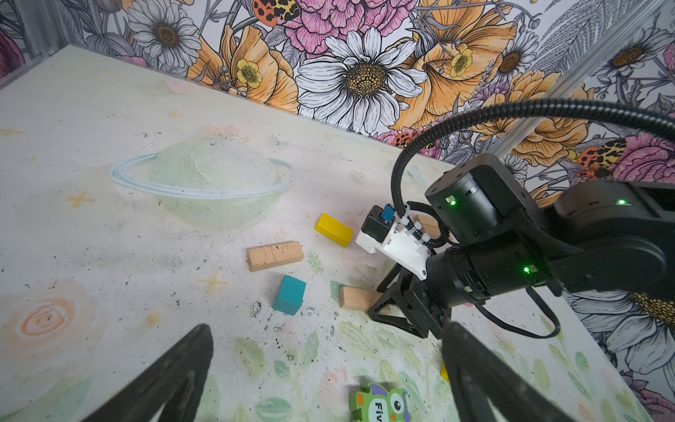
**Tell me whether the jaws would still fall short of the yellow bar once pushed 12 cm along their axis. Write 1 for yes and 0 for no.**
1

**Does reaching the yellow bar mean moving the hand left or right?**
Right.

